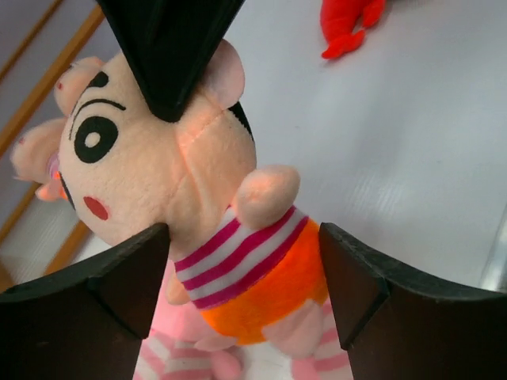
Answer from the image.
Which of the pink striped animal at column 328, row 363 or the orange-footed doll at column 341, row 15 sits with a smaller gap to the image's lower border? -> the pink striped animal
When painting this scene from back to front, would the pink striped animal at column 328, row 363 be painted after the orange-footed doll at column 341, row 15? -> yes
